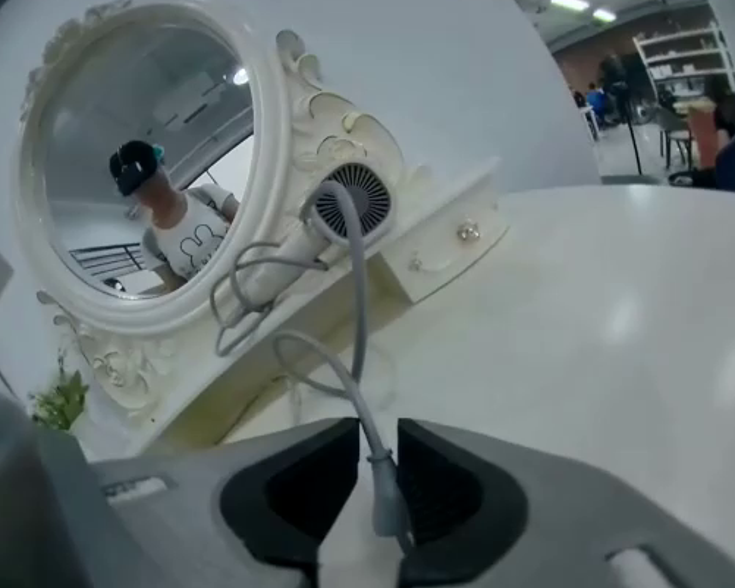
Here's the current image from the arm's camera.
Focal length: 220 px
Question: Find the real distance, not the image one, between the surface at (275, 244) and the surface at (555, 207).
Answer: 14.6 in

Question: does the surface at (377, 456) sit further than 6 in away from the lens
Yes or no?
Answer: no

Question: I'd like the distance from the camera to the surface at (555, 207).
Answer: 8.8 in

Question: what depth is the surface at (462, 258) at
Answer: 8.9 in

